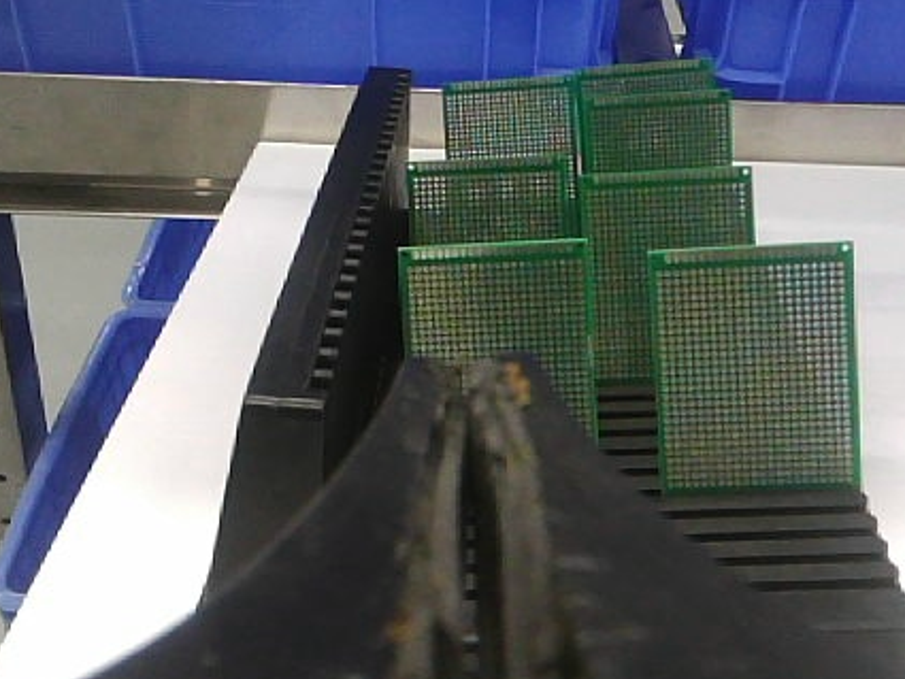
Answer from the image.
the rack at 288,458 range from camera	258 millimetres
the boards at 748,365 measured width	61 millimetres
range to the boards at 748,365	319 millimetres
